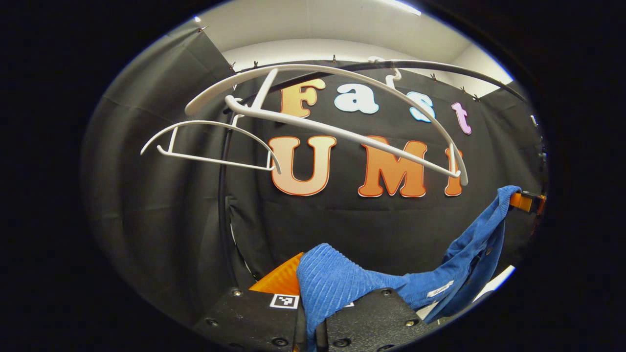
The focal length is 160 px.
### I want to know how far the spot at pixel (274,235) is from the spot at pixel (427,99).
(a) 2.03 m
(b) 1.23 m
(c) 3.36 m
(b)

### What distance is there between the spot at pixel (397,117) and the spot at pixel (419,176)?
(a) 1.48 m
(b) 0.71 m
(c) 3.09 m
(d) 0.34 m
(d)

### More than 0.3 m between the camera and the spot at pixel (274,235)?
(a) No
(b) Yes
(b)

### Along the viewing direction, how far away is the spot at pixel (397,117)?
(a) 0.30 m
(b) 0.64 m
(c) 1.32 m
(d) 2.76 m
(b)

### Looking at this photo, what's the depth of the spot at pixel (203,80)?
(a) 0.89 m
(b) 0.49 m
(b)

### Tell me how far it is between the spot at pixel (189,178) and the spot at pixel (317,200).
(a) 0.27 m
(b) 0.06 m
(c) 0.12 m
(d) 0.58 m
(d)

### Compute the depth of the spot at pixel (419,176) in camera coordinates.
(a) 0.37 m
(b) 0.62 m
(b)

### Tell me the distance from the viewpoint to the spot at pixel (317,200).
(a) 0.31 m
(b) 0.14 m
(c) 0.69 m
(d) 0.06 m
(c)

